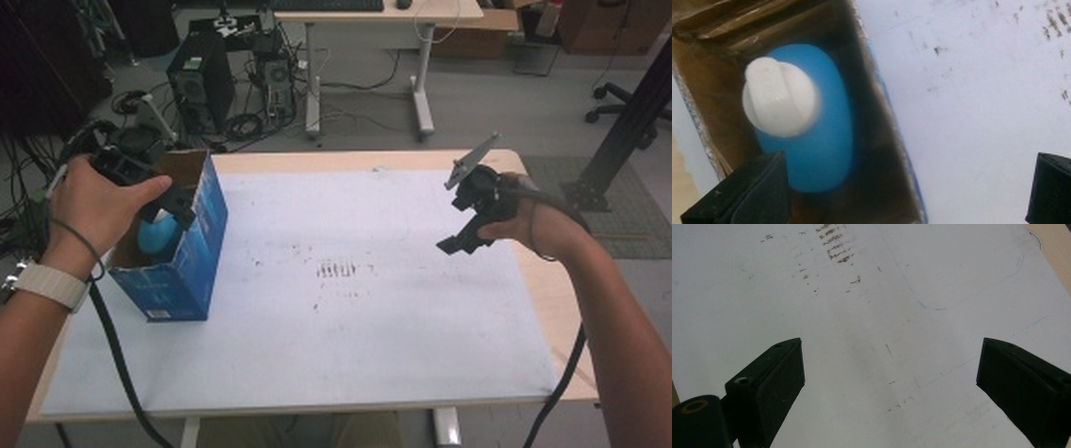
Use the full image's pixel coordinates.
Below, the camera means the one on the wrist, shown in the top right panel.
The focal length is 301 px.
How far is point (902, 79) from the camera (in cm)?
32.0
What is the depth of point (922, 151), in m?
0.32
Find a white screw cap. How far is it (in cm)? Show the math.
Location: (805, 121)
Endpoints: (742, 92), (819, 102)
Span in the image = √((819 - 742)² + (102 - 92)²) = 78 px
Physical span ≈ 3.3 cm
Depth = focal length × physical span / span in the image = 301 × 3.3 / 78 = 12.7 cm
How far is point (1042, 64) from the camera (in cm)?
31.7
